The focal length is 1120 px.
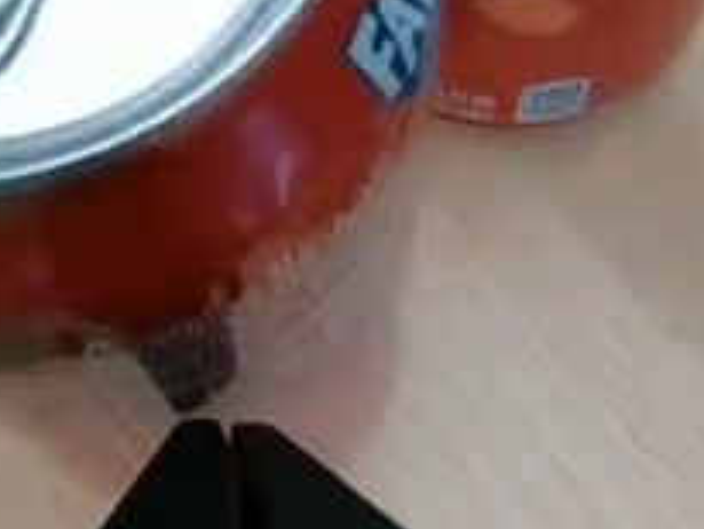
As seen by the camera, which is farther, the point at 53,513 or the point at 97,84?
the point at 53,513

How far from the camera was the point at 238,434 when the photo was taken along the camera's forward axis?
0.102 m

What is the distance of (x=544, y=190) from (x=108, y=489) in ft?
0.296

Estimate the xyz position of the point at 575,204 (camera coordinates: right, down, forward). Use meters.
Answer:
(0.036, -0.010, 0.200)

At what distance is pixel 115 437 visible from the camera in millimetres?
187

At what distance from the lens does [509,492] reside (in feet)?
0.603

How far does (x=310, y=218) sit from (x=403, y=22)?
1.8cm

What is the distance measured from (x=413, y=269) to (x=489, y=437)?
3.1cm

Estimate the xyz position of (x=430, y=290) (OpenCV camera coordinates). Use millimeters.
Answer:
(12, 4, 195)

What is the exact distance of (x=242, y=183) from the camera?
8.6cm

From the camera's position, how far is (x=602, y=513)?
0.600 ft

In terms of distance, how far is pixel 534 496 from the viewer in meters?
0.184

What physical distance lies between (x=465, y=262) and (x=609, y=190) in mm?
27

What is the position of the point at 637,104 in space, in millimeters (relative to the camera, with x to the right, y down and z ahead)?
(47, -27, 206)

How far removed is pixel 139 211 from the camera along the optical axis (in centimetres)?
8.3

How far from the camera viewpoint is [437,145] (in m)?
0.204

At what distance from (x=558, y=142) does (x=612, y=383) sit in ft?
0.141

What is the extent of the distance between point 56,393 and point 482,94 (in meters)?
0.088

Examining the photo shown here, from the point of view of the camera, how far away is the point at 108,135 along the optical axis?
0.077 meters
